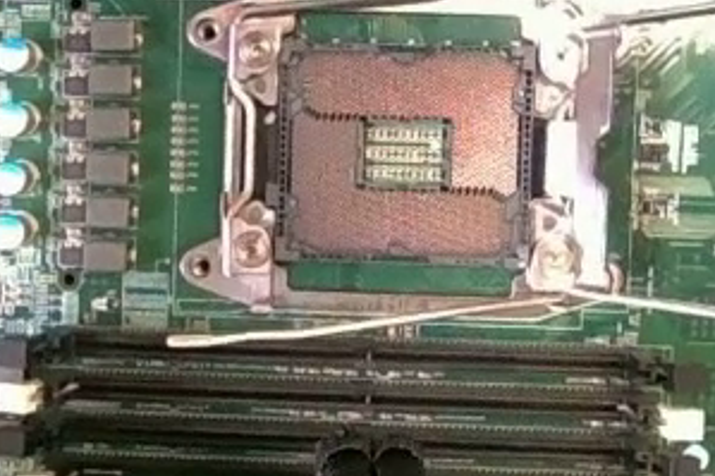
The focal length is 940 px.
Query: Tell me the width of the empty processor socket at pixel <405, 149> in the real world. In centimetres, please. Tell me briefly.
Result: My estimate is 5.8 centimetres.
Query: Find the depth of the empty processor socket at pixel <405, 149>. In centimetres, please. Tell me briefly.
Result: About 22.0 centimetres.
